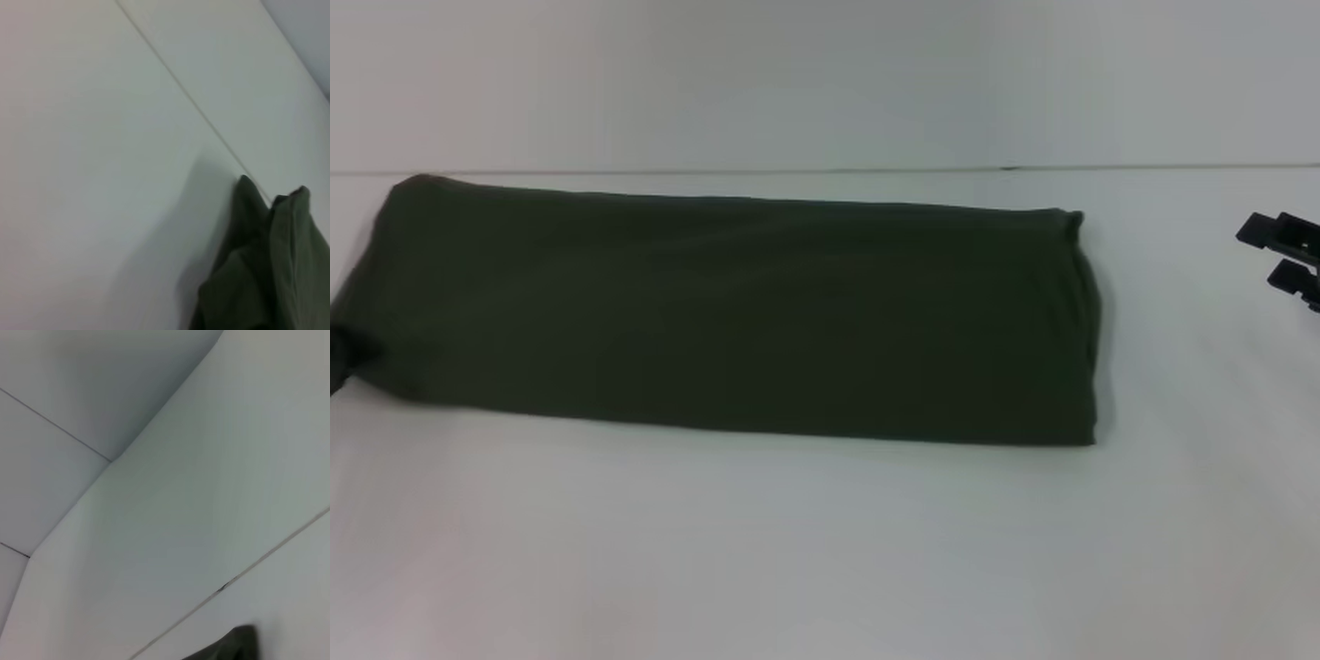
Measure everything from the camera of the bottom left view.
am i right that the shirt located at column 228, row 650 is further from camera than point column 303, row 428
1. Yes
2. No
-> 2
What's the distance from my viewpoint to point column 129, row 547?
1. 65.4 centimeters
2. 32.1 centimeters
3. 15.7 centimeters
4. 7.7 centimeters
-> 1
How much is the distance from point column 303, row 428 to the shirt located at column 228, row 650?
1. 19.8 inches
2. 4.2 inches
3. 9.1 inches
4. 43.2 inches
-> 3
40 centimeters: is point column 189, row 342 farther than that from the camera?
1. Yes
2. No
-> 1
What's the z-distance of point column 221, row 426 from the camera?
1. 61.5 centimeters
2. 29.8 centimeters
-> 1
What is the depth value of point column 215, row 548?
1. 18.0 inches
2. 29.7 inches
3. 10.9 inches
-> 1
